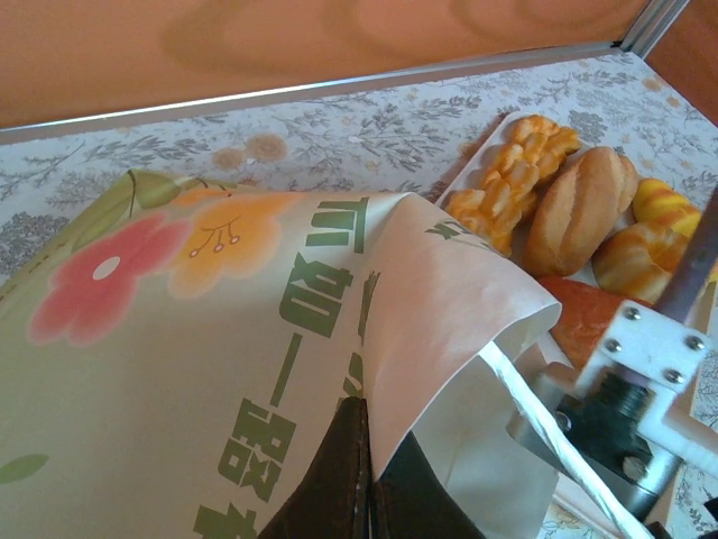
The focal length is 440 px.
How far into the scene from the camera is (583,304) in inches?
13.92

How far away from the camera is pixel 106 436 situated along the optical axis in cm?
19.2

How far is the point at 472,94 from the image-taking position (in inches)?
21.31

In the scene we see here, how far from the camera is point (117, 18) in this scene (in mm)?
384

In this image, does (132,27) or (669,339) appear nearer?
(669,339)

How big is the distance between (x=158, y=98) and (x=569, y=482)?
51.3cm

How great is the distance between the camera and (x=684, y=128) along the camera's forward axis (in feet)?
1.909

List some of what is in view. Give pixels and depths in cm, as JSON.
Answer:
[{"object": "beige tray", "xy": [480, 155], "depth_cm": 47.1}, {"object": "paper bag", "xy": [224, 371], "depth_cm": 17.2}, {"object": "fake bread", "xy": [578, 208], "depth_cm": 39.6}]

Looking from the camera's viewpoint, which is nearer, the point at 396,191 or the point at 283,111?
the point at 396,191

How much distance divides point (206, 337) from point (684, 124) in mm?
687

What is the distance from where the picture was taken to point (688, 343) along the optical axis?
103 mm

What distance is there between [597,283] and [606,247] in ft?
0.114

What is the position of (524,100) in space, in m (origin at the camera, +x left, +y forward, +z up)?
(-0.210, 0.554, 0.214)

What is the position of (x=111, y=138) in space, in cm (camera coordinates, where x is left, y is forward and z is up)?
(23.4, 40.8, 12.2)

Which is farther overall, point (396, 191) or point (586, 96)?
point (586, 96)

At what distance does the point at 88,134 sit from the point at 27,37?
0.084 meters

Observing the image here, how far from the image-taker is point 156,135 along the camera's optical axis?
420 millimetres

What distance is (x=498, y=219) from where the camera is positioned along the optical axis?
1.327 ft
